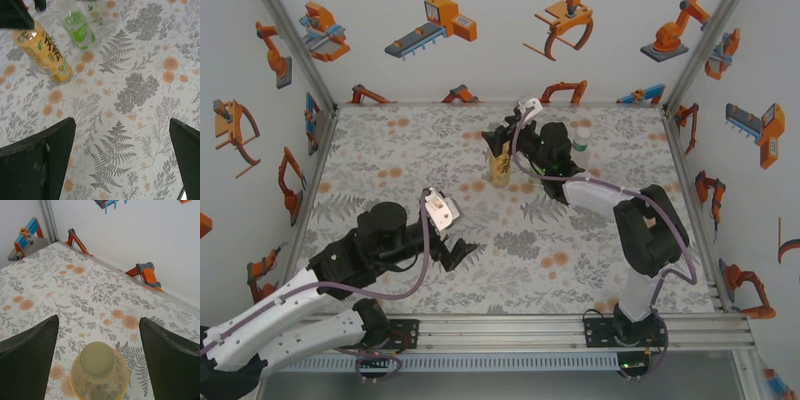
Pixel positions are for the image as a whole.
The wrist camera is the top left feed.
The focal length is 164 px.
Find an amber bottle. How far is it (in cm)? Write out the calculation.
Position in the image: (44, 52)
Opposite edges: (33, 60), (54, 44)
Apparent size = √((54 − 33)² + (60 − 44)²) = 26 px
Real size ≈ 5.8 cm
Depth = focal length × real size / apparent size = 164 × 5.8 / 26 = 36.6 cm
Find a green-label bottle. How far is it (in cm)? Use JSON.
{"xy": [80, 29], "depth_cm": 40.5}
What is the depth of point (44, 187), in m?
0.095
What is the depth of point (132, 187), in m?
0.344
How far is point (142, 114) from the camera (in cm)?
39.8
